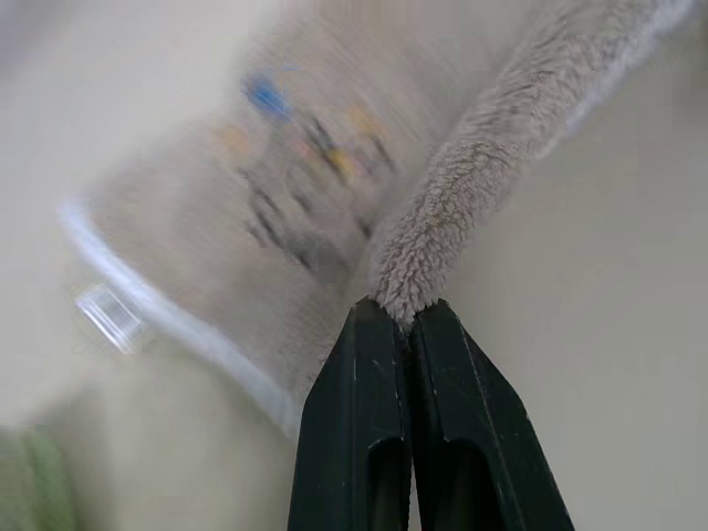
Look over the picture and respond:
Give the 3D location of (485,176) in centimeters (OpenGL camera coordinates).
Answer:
(2.6, 1.8, -8.6)

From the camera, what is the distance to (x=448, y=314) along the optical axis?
7.7 centimetres

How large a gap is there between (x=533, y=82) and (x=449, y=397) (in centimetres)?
6.6

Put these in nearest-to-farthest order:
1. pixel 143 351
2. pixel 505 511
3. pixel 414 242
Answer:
pixel 505 511
pixel 414 242
pixel 143 351

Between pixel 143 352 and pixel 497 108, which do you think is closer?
pixel 497 108

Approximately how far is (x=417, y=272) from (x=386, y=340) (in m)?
0.016

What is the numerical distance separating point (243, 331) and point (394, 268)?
0.049m

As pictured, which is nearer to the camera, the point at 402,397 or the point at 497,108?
the point at 402,397

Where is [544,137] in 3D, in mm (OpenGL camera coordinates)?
(39, 27, -89)

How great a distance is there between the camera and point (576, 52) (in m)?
0.089

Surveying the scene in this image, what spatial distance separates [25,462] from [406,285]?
123 mm

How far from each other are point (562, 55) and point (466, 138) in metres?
0.027

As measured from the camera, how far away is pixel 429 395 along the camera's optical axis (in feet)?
0.219

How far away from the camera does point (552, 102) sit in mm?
88

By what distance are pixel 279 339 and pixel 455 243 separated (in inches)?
1.97

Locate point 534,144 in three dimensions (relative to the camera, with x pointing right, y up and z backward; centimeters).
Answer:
(3.7, 2.5, -8.8)

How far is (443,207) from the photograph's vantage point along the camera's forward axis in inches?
3.35

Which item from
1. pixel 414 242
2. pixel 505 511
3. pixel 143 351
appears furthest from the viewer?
pixel 143 351

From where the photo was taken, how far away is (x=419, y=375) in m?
0.071

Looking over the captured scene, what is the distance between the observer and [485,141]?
0.087 m

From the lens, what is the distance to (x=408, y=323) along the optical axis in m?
0.079

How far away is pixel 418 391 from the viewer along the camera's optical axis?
0.231ft

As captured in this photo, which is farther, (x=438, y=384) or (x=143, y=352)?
(x=143, y=352)
